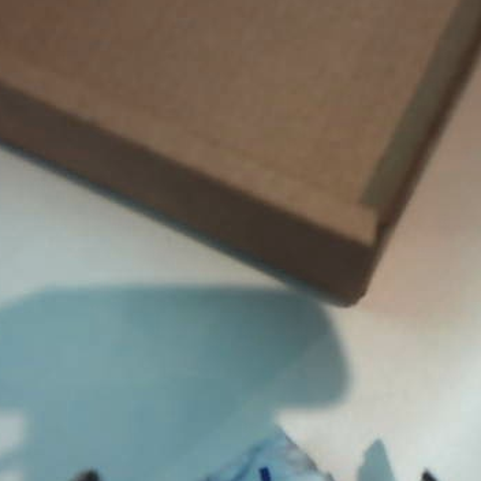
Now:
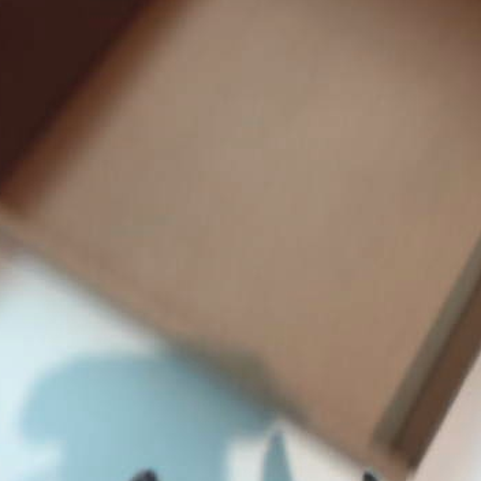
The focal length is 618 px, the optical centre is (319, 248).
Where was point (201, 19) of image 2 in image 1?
out of view
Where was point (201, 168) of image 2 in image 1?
out of view
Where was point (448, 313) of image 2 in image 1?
[443, 73]
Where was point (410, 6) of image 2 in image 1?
out of view
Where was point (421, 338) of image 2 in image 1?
[403, 113]
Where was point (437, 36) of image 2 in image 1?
out of view
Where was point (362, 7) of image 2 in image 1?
out of view
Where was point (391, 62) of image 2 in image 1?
out of view
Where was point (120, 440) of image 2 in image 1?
out of view
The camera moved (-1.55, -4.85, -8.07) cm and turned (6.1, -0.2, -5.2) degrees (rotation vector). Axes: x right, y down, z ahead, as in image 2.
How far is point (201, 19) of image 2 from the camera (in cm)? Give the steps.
Same point in image 1: out of view, so can't triangulate
Depth: about 27.5 cm
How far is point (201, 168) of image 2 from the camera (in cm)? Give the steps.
Same point in image 1: out of view, so can't triangulate
Depth: about 25.4 cm
